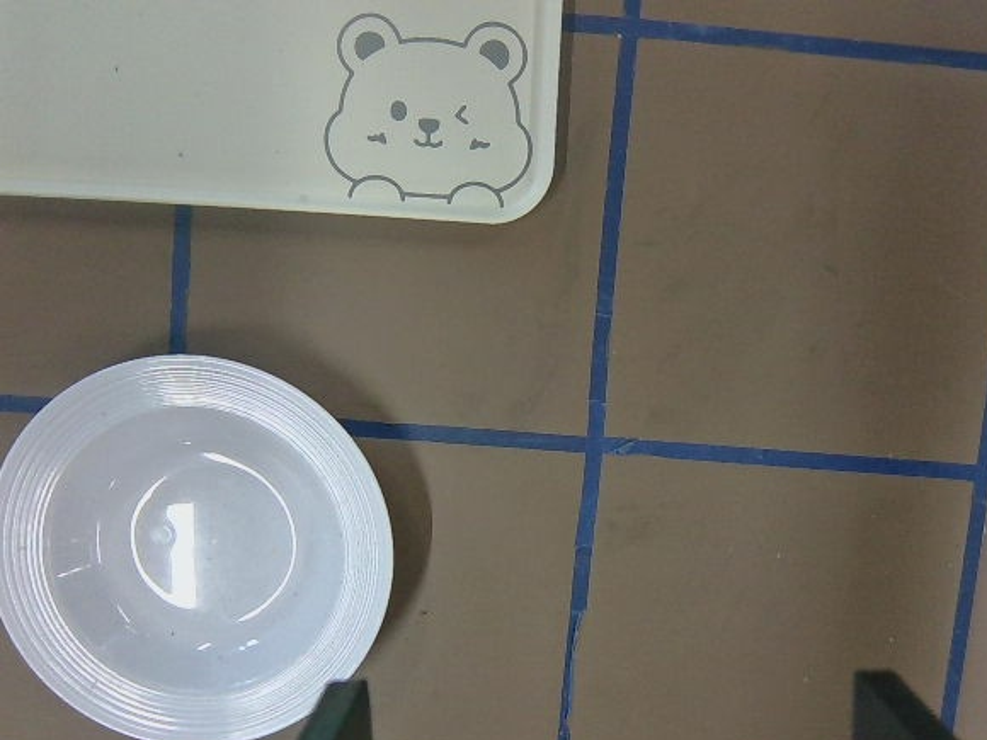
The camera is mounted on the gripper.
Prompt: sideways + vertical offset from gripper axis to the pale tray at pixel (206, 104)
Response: 20.5 cm to the left / 20.2 cm up.

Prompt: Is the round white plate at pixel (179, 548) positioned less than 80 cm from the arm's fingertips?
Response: Yes.

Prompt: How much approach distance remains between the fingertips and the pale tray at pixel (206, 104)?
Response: 30.0 cm.

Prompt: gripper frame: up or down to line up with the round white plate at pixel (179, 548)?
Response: Down.

